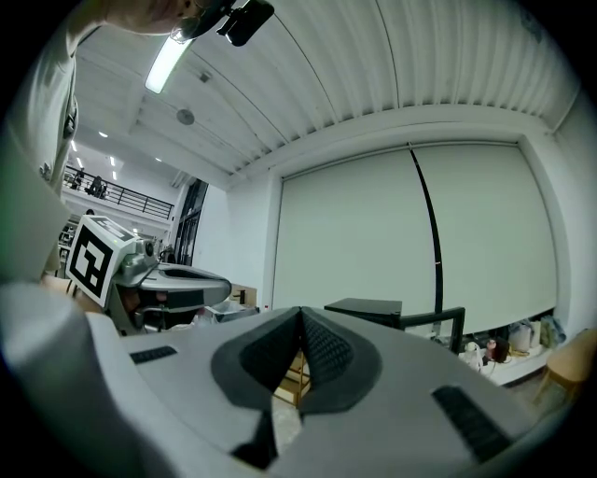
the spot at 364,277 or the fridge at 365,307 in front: fridge at 365,307
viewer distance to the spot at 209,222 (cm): 277
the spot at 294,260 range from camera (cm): 169
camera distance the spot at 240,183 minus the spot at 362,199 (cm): 100
